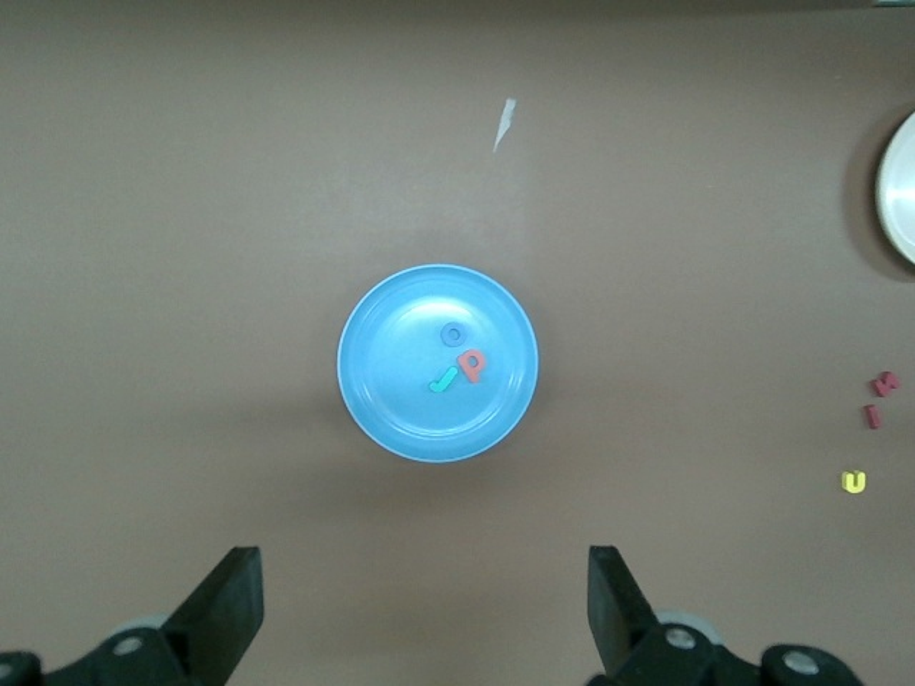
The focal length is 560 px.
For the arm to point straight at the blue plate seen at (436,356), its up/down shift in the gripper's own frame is 0.020 m up.
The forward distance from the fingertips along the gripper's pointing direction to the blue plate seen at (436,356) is 0.401 m.
